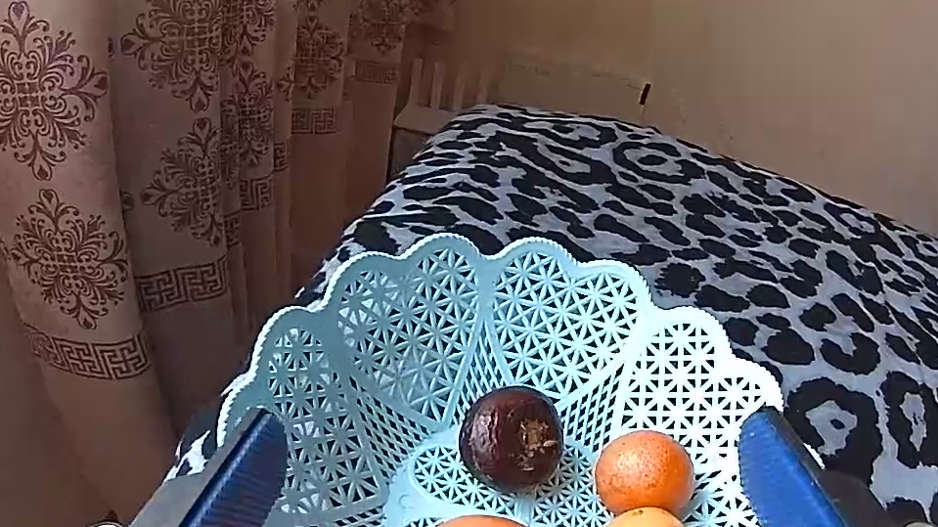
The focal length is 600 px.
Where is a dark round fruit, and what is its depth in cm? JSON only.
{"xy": [511, 437], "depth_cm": 21.3}
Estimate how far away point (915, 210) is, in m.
1.569
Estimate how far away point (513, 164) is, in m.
0.426
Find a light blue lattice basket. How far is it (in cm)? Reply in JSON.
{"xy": [369, 375], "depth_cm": 22.7}
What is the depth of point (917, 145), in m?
1.486
